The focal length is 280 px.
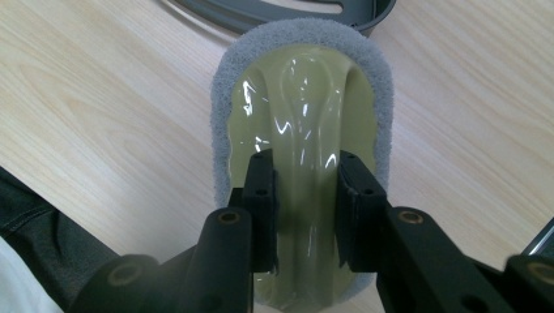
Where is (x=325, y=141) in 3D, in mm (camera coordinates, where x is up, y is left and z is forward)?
(5, -16, 91)

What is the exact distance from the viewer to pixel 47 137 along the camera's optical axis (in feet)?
0.690

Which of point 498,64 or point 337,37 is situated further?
point 498,64

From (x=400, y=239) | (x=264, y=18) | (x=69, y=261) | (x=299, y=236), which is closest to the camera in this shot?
(x=400, y=239)

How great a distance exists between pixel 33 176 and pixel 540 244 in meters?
0.388

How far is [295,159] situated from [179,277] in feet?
0.156

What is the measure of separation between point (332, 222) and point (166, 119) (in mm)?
159

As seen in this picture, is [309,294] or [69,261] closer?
[309,294]

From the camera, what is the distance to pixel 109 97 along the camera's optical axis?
0.207 metres

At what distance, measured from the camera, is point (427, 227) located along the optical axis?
0.221ft

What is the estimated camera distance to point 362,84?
108mm

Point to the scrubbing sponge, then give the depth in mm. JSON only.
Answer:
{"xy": [303, 85], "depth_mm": 93}

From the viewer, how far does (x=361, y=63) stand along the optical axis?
0.105 m

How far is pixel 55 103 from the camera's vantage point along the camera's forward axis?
0.208 metres

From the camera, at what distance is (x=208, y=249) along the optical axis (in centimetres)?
6.1

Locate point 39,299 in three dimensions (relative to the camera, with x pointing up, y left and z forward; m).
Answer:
(-0.144, 0.239, 0.286)

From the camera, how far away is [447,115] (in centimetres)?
20.6

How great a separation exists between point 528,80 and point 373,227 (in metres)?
0.213
